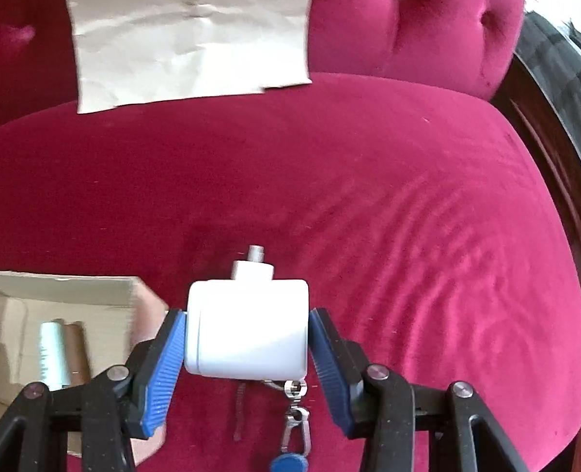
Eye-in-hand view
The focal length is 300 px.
Input: Is the box at (59, 299) less than 0.3 metres from the camera?
Output: yes
Input: From the camera, how far is point (479, 326)? (Unit: m) Number only.
Output: 0.245
Input: Estimate the real-world distance between the blue tag at (290, 466) and the white charger plug at (254, 268). (Unit: m) Number only.
Output: 0.154
Input: Check which of point (81, 179) and the blue tag at (290, 466) is farther from the camera.
Output: point (81, 179)
Input: Looking at this photo, what's the depth of point (37, 378)? (Unit: m) Number only.
Output: 0.165
Input: What's the camera's distance to the white jar at (248, 328)? (Unit: m) Number only.
Output: 0.112
Input: nearer the camera? point (200, 318) or the white charger plug at (254, 268)
Output: point (200, 318)
